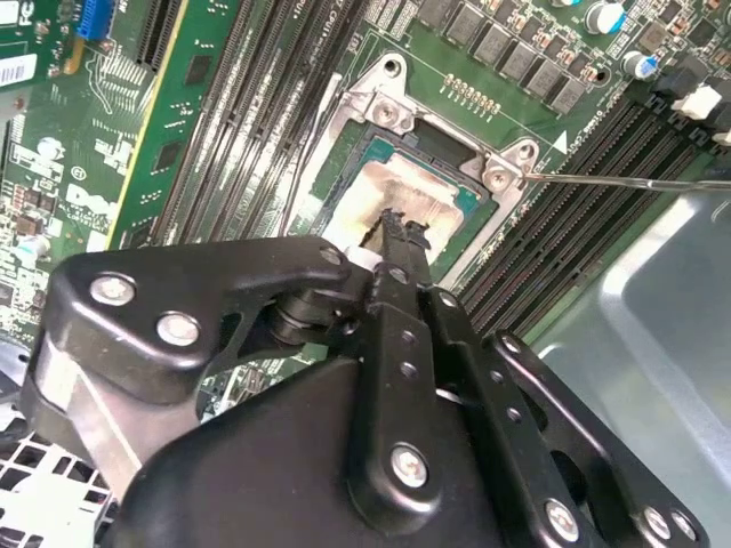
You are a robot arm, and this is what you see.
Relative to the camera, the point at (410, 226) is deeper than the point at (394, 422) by 9 centimeters.
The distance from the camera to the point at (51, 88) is 15 centimeters.
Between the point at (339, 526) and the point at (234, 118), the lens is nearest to the point at (339, 526).
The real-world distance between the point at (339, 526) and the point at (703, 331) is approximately 15 centimeters.
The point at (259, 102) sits 15 centimeters from the camera.
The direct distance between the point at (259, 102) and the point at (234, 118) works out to 1 centimeter.
